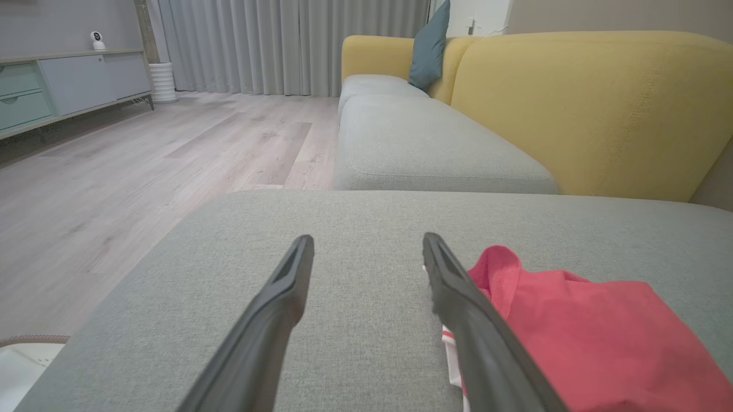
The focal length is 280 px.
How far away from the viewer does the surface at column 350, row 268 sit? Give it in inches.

The surface at column 350, row 268 sits about 12.0 inches away.

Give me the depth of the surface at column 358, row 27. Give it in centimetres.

322.0 centimetres from the camera.

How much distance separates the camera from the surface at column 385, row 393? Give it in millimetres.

Roughly 202 millimetres from the viewpoint.

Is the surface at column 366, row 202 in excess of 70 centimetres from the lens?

No

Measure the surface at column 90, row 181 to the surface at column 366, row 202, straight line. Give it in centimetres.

Looks like 152.1 centimetres.

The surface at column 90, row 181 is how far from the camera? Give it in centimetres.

I'd estimate 125.0 centimetres.

